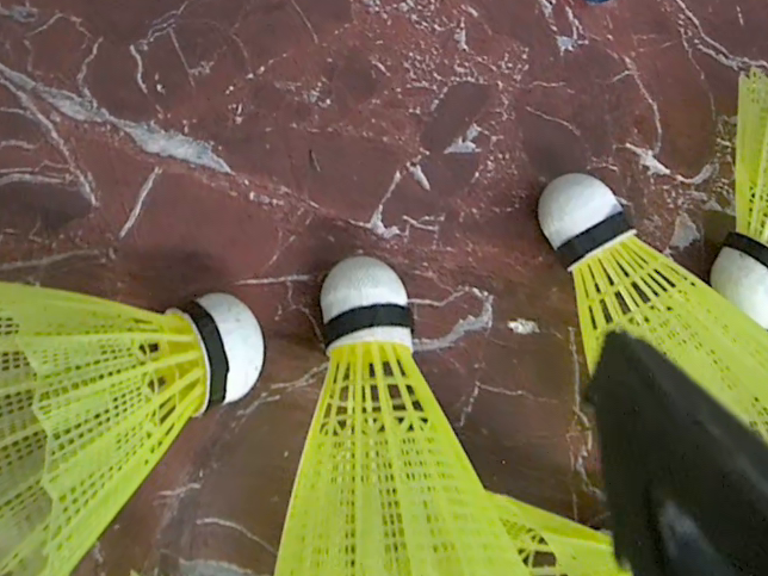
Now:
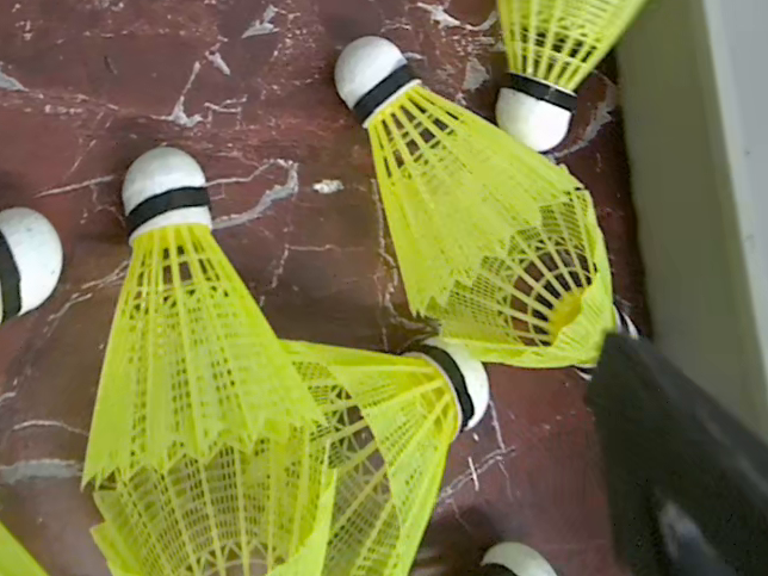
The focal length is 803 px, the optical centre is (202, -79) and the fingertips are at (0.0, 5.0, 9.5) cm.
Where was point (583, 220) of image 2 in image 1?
out of view
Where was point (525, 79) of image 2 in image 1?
[759, 246]
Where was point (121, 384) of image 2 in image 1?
[322, 503]
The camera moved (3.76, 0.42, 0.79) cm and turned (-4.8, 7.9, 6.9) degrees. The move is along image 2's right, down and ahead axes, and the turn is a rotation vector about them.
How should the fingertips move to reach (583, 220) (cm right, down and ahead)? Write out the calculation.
Match in image 1: out of view, so can't triangulate
Depth ≈ 25.2 cm
Right of the camera ≈ 12.0 cm
Down from the camera ≈ 8.8 cm
From the fingertips = (right, down, depth) - fingertips = (12.0, 8.8, 25.2) - (0.0, 5.0, 9.5) = (12.0, 3.8, 15.7) cm
Would closing now pinch that exact spot? no
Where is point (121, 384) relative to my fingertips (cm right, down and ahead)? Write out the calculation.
Match in image 1: (322, 503)
Lens distortion: small
Corrected for the turn = (322, 503) rotated by (4.8, -7.9, -6.9) degrees = (267, 387)
Parallax in x = 267 - 121 = 146 px
Pixels from centre = 267 - 202 = 65 px
Depth = (focal length * move right - pixels from centre * move ahead) / parallax = (803 * 3.76 - 65 * 0.79) / 146 = (3019.28 - 51.35) / 146 = 2967.93 / 146 = 20.3 cm
Right of the camera ≈ -2.1 cm
Down from the camera ≈ 11.0 cm
From the fingertips = (right, down, depth) - fingertips = (-2.1, 11.0, 20.3) - (0.0, 5.0, 9.5) = (-2.1, 6.0, 10.8) cm
Would closing now pinch that exact spot? no
